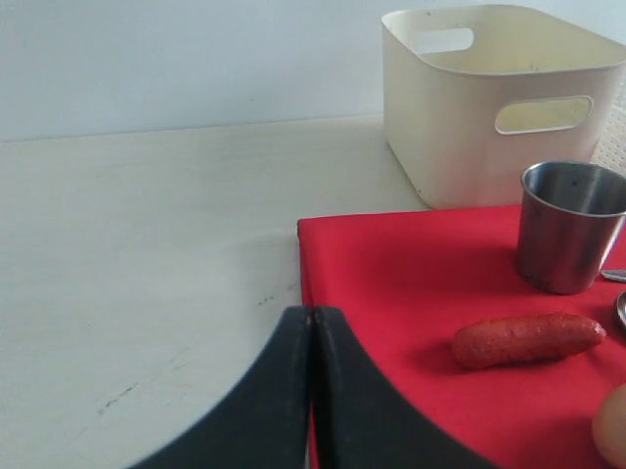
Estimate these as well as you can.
Measure how far the point at (70, 319) and the cup at (567, 226) are from each other.
Answer:
37.8 centimetres
Find the depth of the cup at (567, 226).
Answer:
34.3 centimetres
Depth of the point at (70, 319) from the viewer?
Answer:
38.0 centimetres
